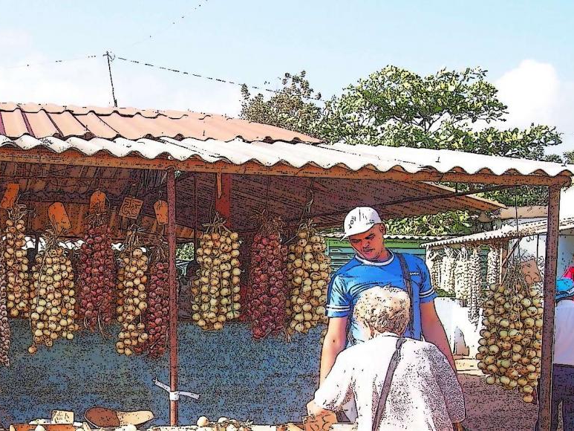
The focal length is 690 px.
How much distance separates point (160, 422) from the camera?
5.52m

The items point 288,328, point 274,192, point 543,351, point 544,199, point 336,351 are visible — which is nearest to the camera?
point 336,351

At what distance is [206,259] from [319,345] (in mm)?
1376

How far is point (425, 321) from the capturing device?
3.80 m

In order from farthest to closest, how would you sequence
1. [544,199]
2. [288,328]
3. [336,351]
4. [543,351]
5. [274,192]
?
1. [544,199]
2. [274,192]
3. [288,328]
4. [543,351]
5. [336,351]

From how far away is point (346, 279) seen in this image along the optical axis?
12.1 feet

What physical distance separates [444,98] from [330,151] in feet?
46.3

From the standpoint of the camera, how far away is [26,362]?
17.6ft

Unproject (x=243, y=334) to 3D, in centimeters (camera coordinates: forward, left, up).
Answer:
(558, 35, -96)

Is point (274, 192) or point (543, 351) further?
point (274, 192)

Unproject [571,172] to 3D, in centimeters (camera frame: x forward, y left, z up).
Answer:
(429, -177, 27)

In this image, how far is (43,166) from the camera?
612 centimetres

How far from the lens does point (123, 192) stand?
7.00 meters

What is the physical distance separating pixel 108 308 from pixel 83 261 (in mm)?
383

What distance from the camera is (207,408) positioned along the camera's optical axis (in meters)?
5.57

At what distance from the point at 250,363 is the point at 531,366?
2157mm

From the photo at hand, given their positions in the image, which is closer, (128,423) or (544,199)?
(128,423)

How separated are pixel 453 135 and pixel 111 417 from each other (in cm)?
1479

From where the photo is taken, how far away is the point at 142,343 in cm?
497

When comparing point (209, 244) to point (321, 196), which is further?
point (321, 196)

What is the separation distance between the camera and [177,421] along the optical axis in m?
4.09

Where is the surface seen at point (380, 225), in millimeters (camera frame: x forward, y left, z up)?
(3758, -510, -55)

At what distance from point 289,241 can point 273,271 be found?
1.21 ft
